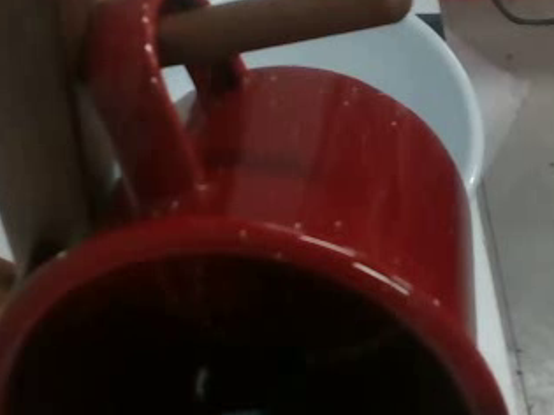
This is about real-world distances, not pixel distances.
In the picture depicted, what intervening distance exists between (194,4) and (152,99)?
0.101ft

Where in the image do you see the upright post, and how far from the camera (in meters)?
(4, 21), 0.174 meters

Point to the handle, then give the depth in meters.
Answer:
(138,81), 0.183 meters

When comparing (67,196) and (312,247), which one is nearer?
(312,247)

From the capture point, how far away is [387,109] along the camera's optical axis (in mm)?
233

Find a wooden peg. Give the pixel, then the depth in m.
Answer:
[280,18], 0.176 m

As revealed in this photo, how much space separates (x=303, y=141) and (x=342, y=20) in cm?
4.1

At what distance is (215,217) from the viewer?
180 mm

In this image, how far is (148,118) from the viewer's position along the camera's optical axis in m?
0.18

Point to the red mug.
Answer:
(331, 215)

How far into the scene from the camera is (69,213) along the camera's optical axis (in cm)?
23.3

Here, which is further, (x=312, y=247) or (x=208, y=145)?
(x=208, y=145)

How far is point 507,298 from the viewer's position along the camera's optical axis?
109.0cm

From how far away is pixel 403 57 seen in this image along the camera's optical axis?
0.46 m

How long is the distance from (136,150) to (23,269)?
0.09 metres

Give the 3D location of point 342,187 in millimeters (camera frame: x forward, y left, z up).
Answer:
(197, -12, 4)

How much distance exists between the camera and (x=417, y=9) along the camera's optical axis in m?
0.53

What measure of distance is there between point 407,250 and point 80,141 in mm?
69

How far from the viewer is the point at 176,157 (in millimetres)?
188

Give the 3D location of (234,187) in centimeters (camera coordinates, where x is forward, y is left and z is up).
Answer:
(19.0, 0.8, 0.4)
